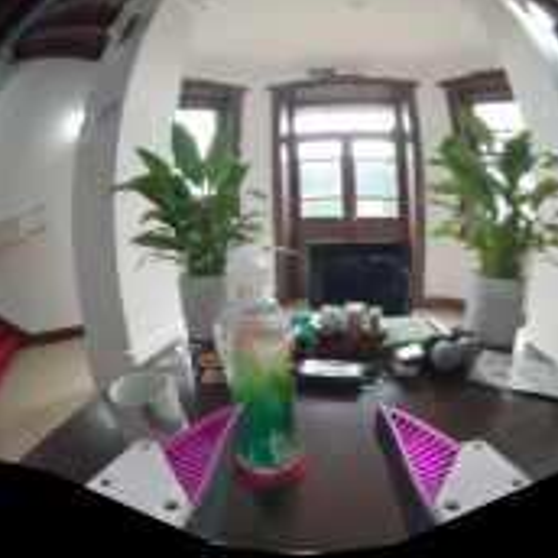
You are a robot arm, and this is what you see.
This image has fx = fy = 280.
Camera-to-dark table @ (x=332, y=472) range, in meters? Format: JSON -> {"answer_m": 0.215}
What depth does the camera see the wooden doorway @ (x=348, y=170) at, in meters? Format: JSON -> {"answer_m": 3.340}
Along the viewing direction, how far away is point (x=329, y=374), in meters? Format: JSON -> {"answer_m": 0.372}
